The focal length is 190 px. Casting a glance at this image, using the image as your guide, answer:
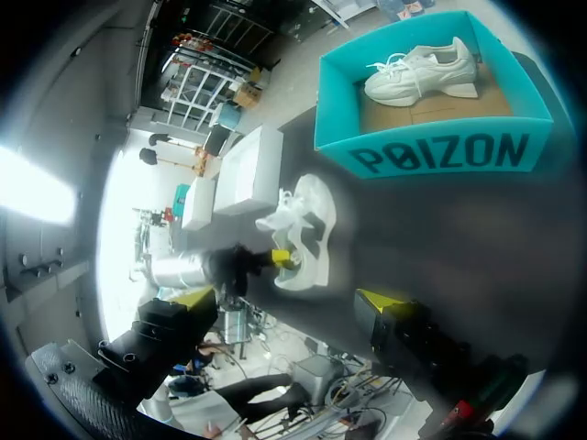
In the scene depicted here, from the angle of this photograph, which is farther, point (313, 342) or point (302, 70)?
point (302, 70)

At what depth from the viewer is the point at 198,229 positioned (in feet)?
4.773

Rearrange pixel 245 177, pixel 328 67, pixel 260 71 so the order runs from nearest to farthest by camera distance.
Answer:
pixel 328 67, pixel 245 177, pixel 260 71

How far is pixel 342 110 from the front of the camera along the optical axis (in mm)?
372

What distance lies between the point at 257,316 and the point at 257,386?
37.06 inches

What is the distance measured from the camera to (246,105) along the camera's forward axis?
114.26 inches

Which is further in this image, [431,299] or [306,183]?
[306,183]

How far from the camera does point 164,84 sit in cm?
317.5

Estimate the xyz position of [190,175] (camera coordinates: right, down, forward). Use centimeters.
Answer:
(-238.5, -111.4, 423.4)

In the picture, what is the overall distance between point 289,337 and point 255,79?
12.239 feet

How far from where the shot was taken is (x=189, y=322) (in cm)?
7.9

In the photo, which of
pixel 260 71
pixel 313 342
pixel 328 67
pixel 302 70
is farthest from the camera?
pixel 260 71

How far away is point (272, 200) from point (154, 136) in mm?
4724

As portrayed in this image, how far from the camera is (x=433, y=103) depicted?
266 mm

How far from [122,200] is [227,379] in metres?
4.236

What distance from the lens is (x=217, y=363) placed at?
2.802m

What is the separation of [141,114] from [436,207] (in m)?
5.727

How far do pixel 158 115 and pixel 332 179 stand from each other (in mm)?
5326

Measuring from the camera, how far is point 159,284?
18.21 inches

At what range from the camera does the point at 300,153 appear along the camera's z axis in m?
0.593

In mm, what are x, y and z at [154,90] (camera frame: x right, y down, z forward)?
(-3359, -3301, 3165)

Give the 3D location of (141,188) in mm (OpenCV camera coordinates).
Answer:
(-3300, -738, 3429)

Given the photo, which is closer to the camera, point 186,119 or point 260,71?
point 260,71
